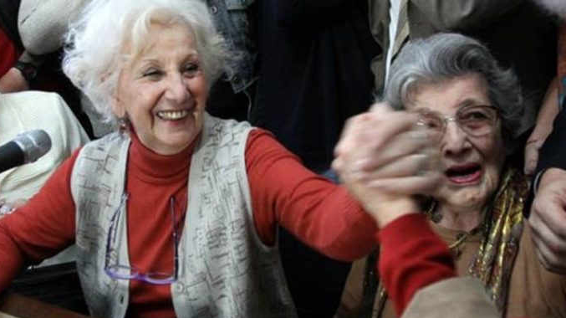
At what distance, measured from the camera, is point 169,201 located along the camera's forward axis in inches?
74.1

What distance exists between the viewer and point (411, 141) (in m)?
1.04

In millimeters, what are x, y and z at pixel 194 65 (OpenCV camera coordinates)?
(-225, -237, 1902)

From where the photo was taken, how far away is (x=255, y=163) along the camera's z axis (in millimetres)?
1834

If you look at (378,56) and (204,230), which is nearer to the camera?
(204,230)

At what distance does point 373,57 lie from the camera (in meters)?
2.48

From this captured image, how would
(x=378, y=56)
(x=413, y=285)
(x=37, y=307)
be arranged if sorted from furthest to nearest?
(x=378, y=56)
(x=37, y=307)
(x=413, y=285)

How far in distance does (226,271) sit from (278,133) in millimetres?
868

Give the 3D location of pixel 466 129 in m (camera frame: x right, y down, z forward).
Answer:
(0.45, -0.07, 1.83)

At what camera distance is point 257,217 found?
1847mm

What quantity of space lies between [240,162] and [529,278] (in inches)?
28.3

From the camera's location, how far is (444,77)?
185 centimetres

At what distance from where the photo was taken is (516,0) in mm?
1852

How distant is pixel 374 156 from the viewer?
3.35 ft

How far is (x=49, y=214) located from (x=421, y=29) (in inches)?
43.7

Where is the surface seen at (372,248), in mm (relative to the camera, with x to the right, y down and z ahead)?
(184, 185, 1548)

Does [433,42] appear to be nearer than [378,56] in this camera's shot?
Yes

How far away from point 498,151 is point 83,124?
177cm

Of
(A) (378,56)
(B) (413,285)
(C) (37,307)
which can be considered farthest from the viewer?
(A) (378,56)

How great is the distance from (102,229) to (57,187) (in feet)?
0.56

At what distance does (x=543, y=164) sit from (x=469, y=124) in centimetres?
24

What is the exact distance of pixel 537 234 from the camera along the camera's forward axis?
1.47 metres
